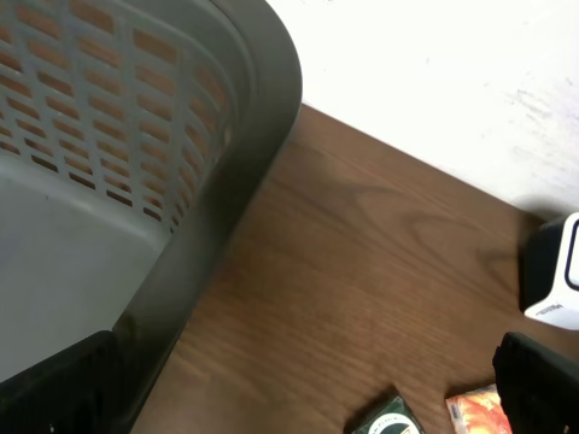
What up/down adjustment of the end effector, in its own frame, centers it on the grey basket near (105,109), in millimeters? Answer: up: 24 mm
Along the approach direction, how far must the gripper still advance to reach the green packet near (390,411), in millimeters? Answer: 177 mm
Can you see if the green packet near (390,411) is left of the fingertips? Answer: no
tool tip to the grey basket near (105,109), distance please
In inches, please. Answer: 9.1 in
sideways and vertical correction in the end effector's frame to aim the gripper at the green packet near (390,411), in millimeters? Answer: right: 82 mm, then down: 251 mm
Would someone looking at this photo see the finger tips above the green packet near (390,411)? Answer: yes
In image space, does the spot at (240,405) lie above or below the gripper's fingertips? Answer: below
